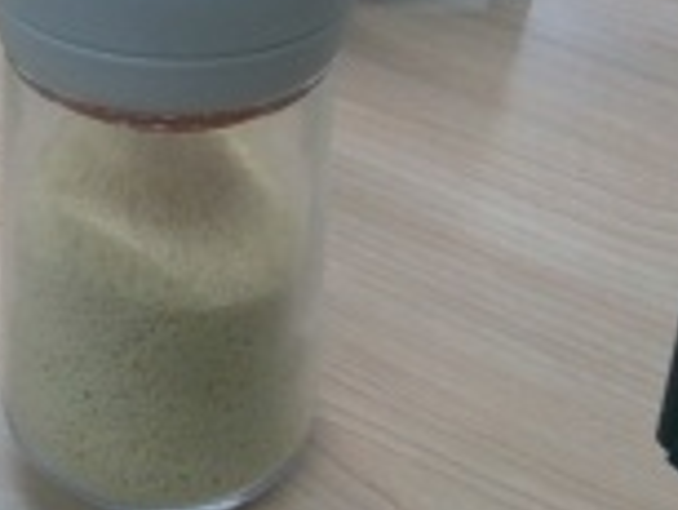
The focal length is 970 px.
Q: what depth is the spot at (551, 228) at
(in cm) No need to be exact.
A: 35 cm
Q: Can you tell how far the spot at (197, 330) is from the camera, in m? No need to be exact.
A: 0.19 m
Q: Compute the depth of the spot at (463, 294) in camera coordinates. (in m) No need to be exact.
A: 0.32 m
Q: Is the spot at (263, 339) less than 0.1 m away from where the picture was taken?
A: No
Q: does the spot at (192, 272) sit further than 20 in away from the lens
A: No
